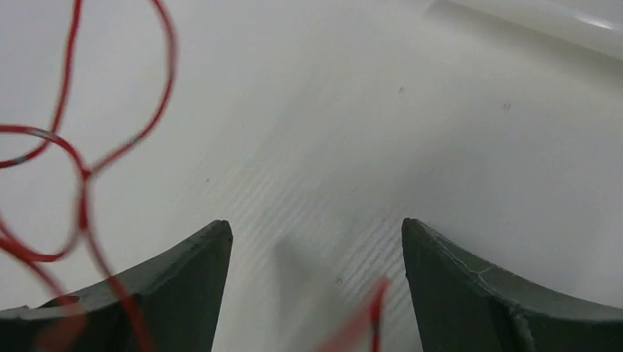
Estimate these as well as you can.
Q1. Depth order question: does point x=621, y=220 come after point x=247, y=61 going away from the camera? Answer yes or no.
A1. No

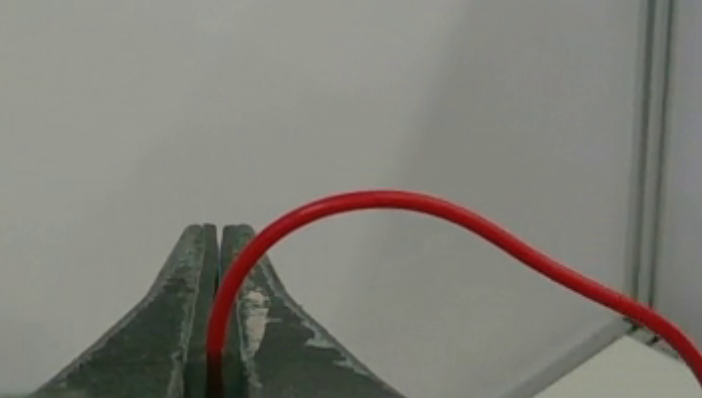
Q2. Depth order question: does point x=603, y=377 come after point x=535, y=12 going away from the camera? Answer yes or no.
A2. Yes

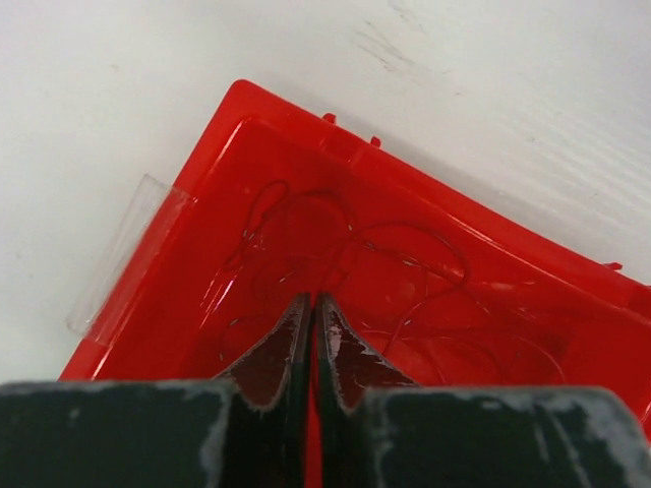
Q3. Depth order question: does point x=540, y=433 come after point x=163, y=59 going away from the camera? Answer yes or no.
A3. No

